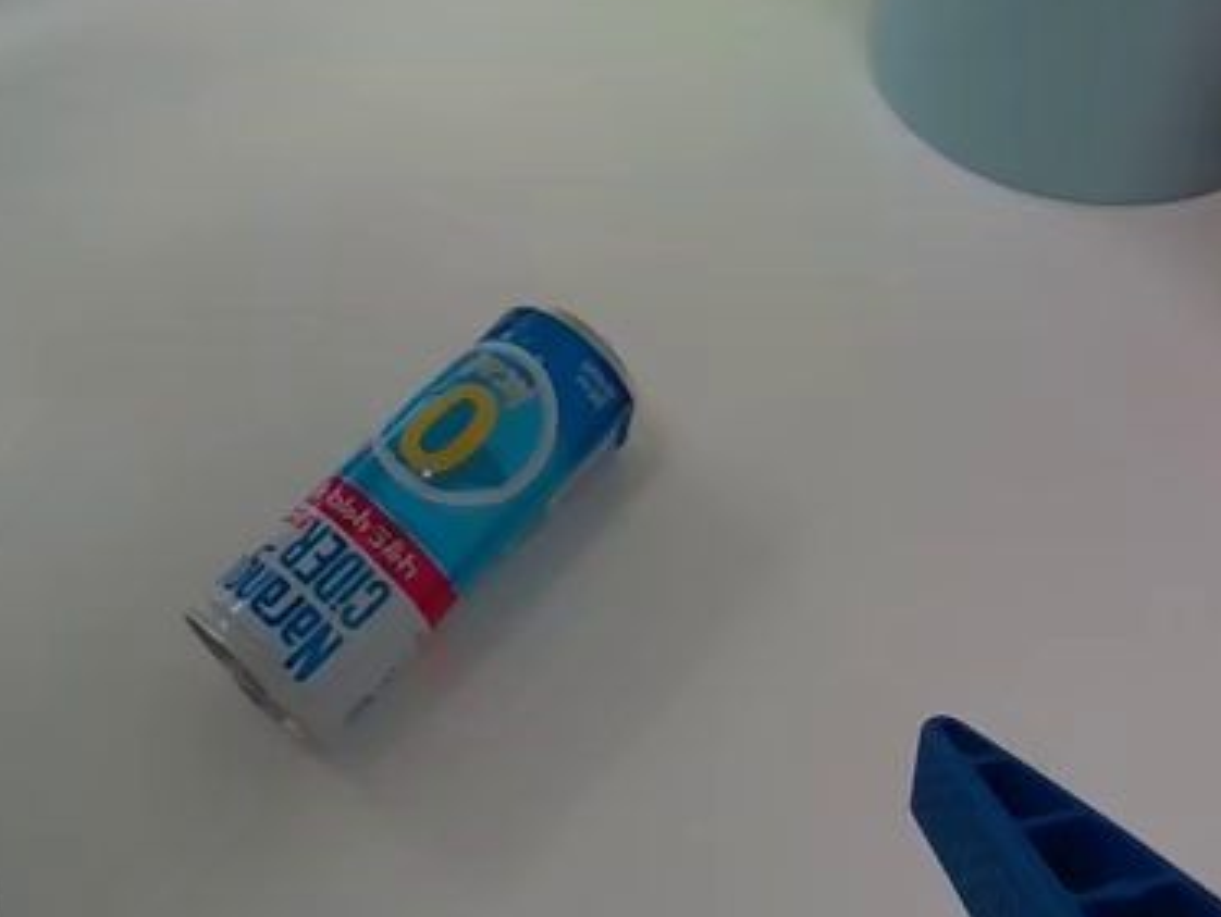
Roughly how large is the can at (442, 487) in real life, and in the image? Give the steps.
True size ≈ 13.4 cm
Edges: (250, 689), (592, 331)
Size in the image = √((592 - 250)² + (689 - 331)²) = 495 px
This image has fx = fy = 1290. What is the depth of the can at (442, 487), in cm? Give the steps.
Distance = focal length × true size / size in the image = 1290 × 13.4 / 495 = 34.9 cm
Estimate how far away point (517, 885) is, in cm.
32.8
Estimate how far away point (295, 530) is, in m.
0.34
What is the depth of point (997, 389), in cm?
39.0
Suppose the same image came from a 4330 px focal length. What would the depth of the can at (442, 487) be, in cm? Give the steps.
Distance = focal length × true size / size in the image = 4330 × 13.4 / 495 = 117.2 cm
